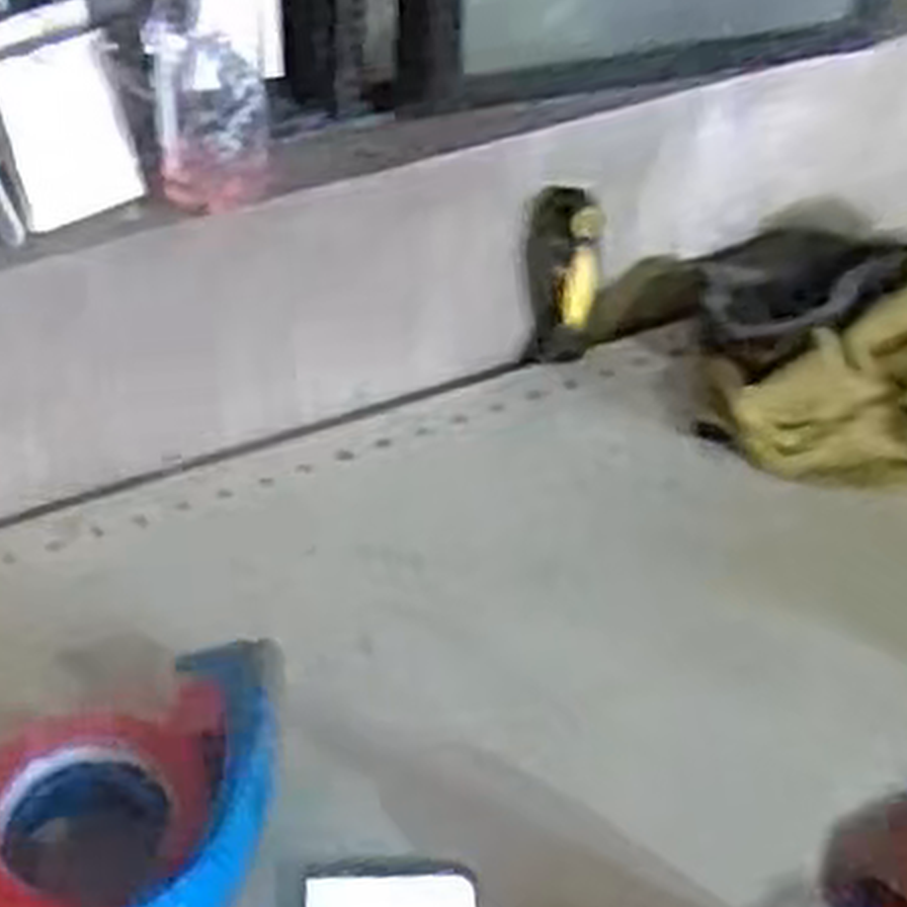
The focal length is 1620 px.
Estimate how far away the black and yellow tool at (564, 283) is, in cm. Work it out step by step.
Opposite edges: (566, 185), (558, 361)
True size across the line of sight ≈ 10.5 cm
Size in pixels = √((566 − 558)² + (361 − 185)²) = 176 px
Depth = focal length × true size ÷ size in pixels = 1620 × 10.5 ÷ 176 = 96.6 cm
